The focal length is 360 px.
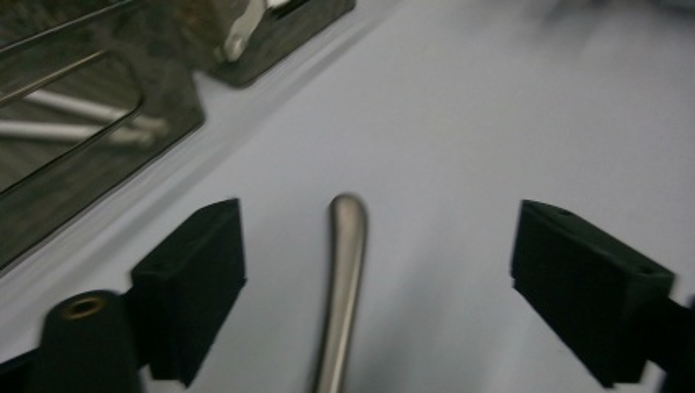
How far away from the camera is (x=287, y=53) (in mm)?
257

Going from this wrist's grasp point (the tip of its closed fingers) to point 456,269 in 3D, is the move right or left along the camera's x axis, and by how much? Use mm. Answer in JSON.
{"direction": "right", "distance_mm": 40}

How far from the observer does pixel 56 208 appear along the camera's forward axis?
15.9 cm

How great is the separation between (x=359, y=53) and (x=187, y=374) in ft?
0.809

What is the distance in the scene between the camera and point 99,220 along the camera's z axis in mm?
172

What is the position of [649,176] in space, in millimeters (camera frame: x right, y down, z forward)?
(170, -12, 199)

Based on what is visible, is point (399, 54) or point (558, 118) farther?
point (399, 54)

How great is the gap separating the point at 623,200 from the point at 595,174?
0.77 inches

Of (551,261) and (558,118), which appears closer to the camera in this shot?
(551,261)

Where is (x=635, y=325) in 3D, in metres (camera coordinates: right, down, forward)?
(0.051, 0.023, 0.063)

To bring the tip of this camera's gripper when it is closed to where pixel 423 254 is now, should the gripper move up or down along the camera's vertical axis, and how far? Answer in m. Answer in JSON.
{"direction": "down", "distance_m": 0.019}

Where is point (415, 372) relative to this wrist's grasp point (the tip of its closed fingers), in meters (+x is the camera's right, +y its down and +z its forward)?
(0.016, 0.059, 0.021)

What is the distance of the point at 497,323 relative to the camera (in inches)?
5.79

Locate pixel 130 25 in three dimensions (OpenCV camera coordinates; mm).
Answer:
(-95, -75, 154)

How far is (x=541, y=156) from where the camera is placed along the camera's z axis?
206 mm

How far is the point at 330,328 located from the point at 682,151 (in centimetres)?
23.3

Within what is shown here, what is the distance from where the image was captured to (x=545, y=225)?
8.1 centimetres

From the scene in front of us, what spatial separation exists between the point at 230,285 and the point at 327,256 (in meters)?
0.079

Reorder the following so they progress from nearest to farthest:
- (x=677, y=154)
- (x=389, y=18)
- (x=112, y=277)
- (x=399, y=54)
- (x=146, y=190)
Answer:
(x=112, y=277) → (x=146, y=190) → (x=677, y=154) → (x=399, y=54) → (x=389, y=18)

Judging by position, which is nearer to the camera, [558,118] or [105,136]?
[105,136]

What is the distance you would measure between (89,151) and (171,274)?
13.5cm

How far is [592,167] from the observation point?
0.202 metres

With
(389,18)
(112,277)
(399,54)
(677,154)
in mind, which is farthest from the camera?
(389,18)

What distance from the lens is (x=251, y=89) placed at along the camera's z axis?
237mm

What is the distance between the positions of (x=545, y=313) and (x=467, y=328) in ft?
0.224

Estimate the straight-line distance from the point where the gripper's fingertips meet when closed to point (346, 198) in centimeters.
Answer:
6.6

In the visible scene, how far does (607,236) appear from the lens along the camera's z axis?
7.4cm
